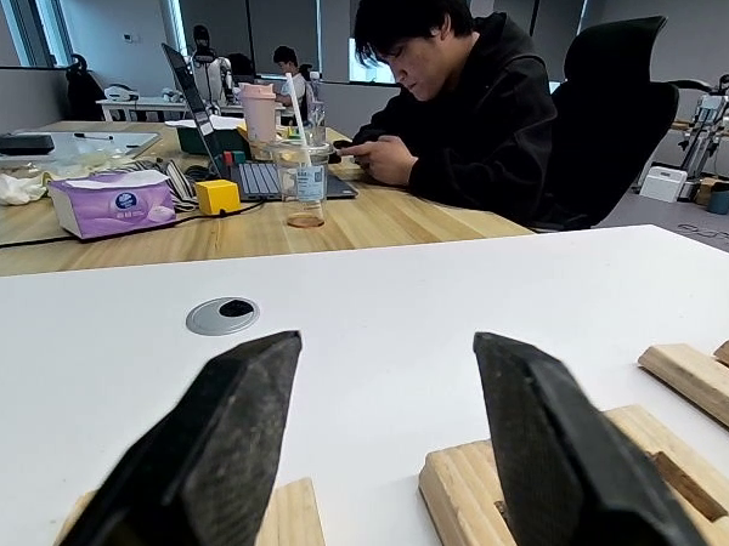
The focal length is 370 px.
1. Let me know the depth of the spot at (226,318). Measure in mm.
317 millimetres.
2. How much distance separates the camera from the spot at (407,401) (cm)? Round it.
24 centimetres.
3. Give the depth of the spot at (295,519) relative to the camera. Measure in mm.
146 millimetres.
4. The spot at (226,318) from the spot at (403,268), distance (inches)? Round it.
8 inches.
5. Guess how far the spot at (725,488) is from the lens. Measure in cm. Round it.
16 centimetres.
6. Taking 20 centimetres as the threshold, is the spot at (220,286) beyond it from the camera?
Yes.
